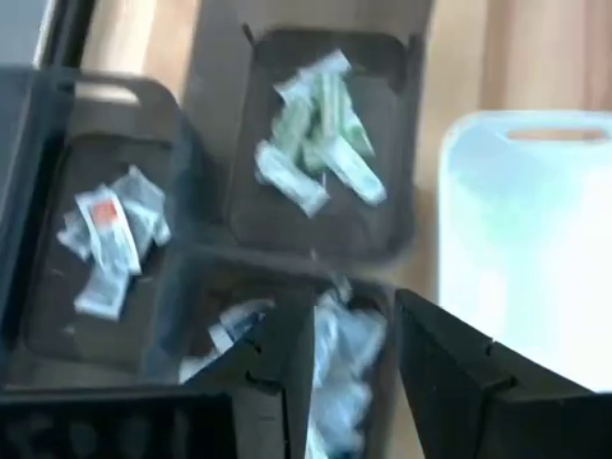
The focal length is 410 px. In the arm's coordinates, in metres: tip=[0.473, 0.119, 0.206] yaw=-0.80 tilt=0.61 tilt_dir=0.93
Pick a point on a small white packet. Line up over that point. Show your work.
Small white packet: pixel (278, 172)
Spot straight below the gripper: (363, 325)
Error right in the image ≈ -0.057 m
Error up in the image ≈ 0.105 m
Image right, in the arm's axes = (cos(yaw), sin(yaw)) = (cos(-0.80), sin(-0.80)) = (0.697, -0.717)
Image up, in the arm's axes = (-sin(yaw), cos(yaw)) = (0.717, 0.697)
Move = error right × image right + error up × image up = -0.057 × (0.697, -0.717) + 0.105 × (0.717, 0.697) = (0.036, 0.114) m
Goal = tip + move = (0.473, 0.119) + (0.036, 0.114) = (0.509, 0.233) m
Distance to move = √(0.036² + 0.114²) = 0.120 m
Lined up before the move (within 0.02 m)? 0.120 ≥ 0.02, so no
